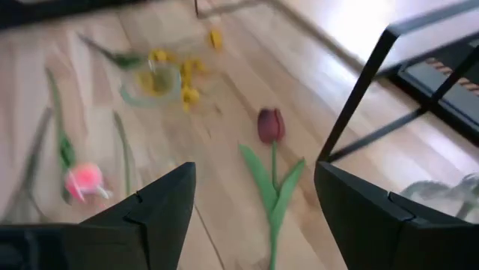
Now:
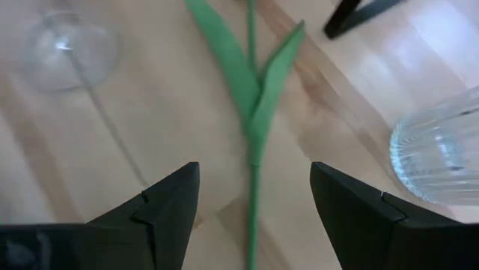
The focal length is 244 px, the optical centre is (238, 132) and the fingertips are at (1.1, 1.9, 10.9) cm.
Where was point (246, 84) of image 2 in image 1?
[270, 192]
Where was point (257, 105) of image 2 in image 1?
[275, 204]
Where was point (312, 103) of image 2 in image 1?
[309, 206]
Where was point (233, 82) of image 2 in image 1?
[263, 191]
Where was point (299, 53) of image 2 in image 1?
[301, 176]
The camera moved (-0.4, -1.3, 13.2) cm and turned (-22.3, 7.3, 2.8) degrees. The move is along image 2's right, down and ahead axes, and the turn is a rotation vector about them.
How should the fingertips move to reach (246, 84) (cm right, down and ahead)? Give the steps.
Match in image 1: (270, 192)
Lens distortion: small, but the point shifts too little to triangulate reliably
Depth ≈ 15.2 cm
Right of the camera = (x - centre x) * depth / focal length = (246 - 238) * 15.2 / 244 = 0.5 cm
Down from the camera = (y - centre y) * depth / focal length = (84 - 132) * 15.2 / 244 = -3.0 cm
Offset = (right, down, depth) - fingertips = (0.5, -3.0, 15.2) - (1.1, 1.9, 10.9) = (-0.6, -4.9, 4.3) cm
Would the fingertips close on that exact spot? no
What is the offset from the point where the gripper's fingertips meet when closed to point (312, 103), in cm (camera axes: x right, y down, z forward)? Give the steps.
Match in image 1: (309, 206)
Lens distortion: small
With the camera's turn undone = (309, 206) rotated by (22.3, -7.3, -2.8) degrees = (275, 105)
Disparity in x = 275 - 312 = -37 px
Pixels from centre = 275 - 238 = 37 px
Depth = (focal length * move right - pixels from centre * move ahead) / disparity = (244 * (-0.4) - 37 * 13.2) / (-37) = (-97.6 - 488.4) / (-37) = -586 / (-37) = 15.8 cm
Right of the camera = (x - centre x) * depth / focal length = (312 - 238) * 15.8 / 244 = 4.8 cm
Down from the camera = (y - centre y) * depth / focal length = (103 - 132) * 15.8 / 244 = -1.9 cm
Offset = (right, down, depth) - fingertips = (4.8, -1.9, 15.8) - (1.1, 1.9, 10.9) = (3.7, -3.8, 4.9) cm
Would the fingertips close on that exact spot? no
